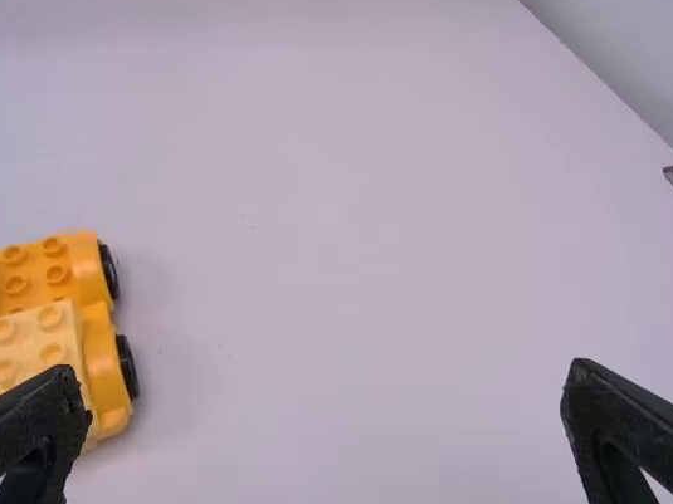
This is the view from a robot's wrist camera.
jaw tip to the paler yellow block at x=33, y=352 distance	5 inches.
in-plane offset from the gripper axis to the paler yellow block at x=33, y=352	4 inches left, 2 inches down.
